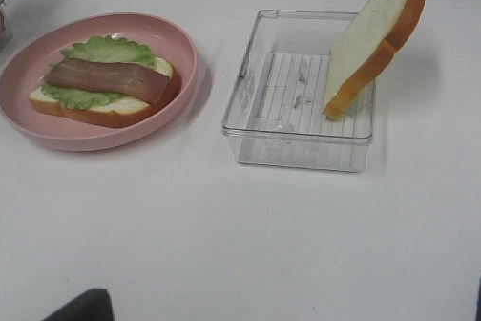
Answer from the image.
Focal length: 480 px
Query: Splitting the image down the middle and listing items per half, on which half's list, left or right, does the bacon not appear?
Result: Right.
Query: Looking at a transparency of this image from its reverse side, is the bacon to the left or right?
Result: Right.
